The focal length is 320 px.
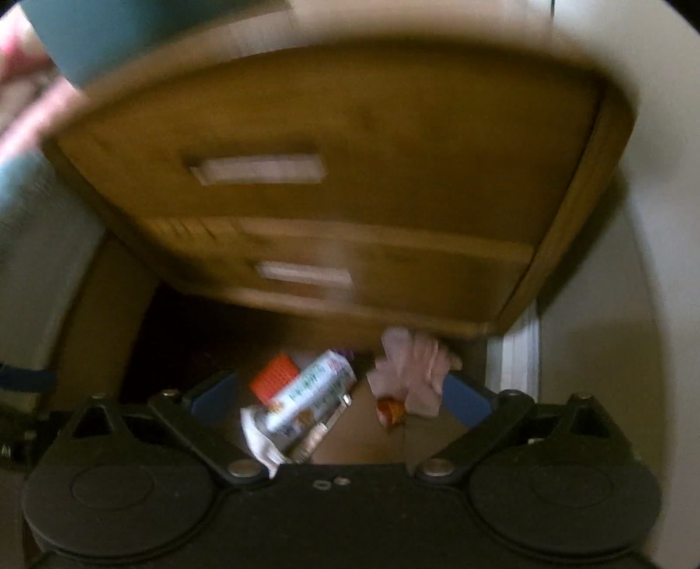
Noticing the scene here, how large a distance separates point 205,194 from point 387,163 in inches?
7.44

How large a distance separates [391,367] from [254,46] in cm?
43.4

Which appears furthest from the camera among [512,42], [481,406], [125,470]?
[512,42]

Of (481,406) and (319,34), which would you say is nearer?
(481,406)

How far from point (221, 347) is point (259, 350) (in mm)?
80

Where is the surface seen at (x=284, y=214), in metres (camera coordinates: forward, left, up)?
(0.319, 0.061, 0.084)

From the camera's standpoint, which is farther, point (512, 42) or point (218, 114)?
point (218, 114)

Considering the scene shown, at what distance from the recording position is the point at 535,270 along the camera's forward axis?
1.026 feet

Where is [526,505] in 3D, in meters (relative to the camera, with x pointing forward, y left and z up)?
(0.042, -0.032, -0.036)

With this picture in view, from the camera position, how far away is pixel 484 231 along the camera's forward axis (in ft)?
0.940

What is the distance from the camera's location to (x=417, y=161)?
0.230 metres

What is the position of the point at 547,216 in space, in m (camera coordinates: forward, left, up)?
(0.246, -0.180, 0.072)

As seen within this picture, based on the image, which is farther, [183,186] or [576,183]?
[183,186]

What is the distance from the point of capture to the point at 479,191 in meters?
0.242

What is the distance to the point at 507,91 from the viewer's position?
6.09 inches

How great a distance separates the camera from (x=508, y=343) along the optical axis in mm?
442

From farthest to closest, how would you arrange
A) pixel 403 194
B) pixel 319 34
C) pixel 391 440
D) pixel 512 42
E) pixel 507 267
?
pixel 391 440
pixel 507 267
pixel 403 194
pixel 319 34
pixel 512 42

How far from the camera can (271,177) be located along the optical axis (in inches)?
10.72

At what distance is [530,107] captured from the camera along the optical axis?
0.523 feet

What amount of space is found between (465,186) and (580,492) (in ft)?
0.798

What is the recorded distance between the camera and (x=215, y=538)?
0.126 ft

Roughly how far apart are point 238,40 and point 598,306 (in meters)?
0.385

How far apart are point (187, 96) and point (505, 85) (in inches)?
8.80
